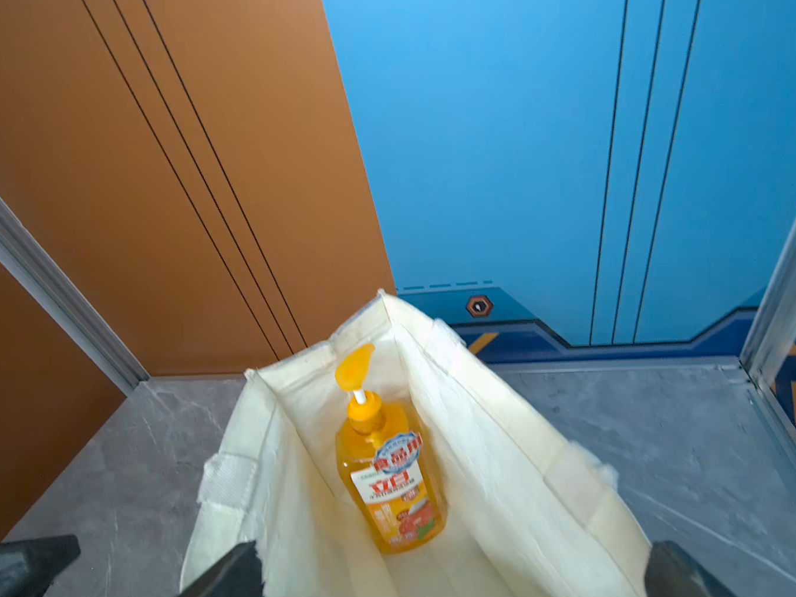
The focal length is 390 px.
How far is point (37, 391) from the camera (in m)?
0.686
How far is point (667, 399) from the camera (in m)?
0.611
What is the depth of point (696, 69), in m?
0.448
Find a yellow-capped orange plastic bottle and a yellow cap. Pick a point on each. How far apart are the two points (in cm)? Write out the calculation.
Yellow-capped orange plastic bottle: pixel (385, 462), depth ≈ 38.9 cm
Yellow cap: pixel (354, 367), depth ≈ 36.4 cm
Gap across the image ≈ 9.2 cm
Depth gap = 38.9 - 36.4 = 2.5 cm
Distance = √(gap across the image² + depth gap²) = √(9.2² + 2.5²) = 9.5 cm
